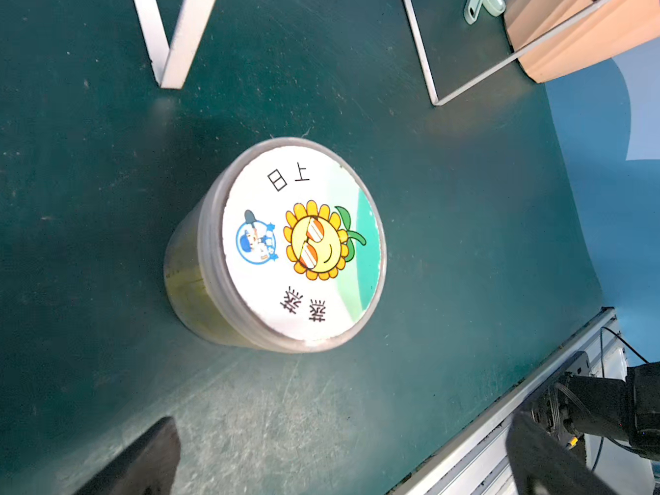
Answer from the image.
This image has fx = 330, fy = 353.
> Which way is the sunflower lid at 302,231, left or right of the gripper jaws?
left
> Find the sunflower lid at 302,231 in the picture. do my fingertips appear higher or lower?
lower
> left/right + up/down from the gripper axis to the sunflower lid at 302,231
0.6 in left, then 1.1 in up
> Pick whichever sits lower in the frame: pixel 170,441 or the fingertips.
pixel 170,441
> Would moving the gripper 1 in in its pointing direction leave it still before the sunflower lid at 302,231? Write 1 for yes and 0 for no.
1
